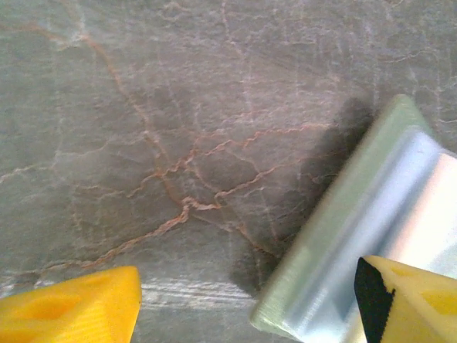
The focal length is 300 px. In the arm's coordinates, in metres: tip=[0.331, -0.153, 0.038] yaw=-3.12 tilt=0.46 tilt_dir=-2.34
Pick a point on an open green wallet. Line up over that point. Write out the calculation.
Open green wallet: pixel (386, 206)
Going straight down, the gripper lands at: (224, 240)
Gap right in the picture ≈ 0.062 m
Gap up in the picture ≈ 0.011 m
Picture right, in the arm's axes = (cos(yaw), sin(yaw)) = (cos(-3.12), sin(-3.12)) = (-1.000, -0.022)
Picture up, in the arm's axes = (-sin(yaw), cos(yaw)) = (0.022, -1.000)
Move = gap right * picture right + gap up * picture up = 0.062 * (-1.000, -0.022) + 0.011 * (0.022, -1.000) = (-0.062, -0.012) m
New position = tip + move = (0.331, -0.153) + (-0.062, -0.012) = (0.269, -0.165) m
Distance to move = sqrt((-0.062)^2 + (-0.012)^2) = 0.063 m
Lined up before the move (within 0.02 m)? 0.063 >= 0.02, so no
